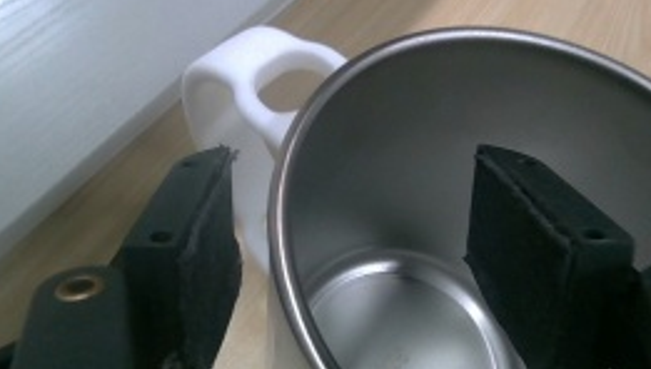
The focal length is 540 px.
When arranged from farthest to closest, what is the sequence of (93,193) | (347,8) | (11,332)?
(347,8), (93,193), (11,332)

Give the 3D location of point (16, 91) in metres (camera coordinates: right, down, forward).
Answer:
(-0.111, -0.034, 0.188)

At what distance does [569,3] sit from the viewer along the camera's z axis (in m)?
0.283

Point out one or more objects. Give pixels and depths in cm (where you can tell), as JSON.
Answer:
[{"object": "handle", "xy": [255, 86]}, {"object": "mug", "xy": [397, 315], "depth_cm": 17.8}]

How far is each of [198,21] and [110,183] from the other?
77 mm

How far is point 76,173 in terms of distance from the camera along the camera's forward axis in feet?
0.585

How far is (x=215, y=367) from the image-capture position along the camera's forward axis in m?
0.165

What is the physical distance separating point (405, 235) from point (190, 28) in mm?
120

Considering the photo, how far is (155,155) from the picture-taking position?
0.199 meters

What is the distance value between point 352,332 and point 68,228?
101mm

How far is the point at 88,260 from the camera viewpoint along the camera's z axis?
176 millimetres

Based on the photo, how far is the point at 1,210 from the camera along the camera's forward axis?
164 millimetres

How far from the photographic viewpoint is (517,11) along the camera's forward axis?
274 millimetres

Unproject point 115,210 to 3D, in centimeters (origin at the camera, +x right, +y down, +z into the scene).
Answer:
(-7.3, 0.9, 18.6)

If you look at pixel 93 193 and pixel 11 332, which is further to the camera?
pixel 93 193

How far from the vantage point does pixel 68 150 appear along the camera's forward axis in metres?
0.179

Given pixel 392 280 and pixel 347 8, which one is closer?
pixel 392 280
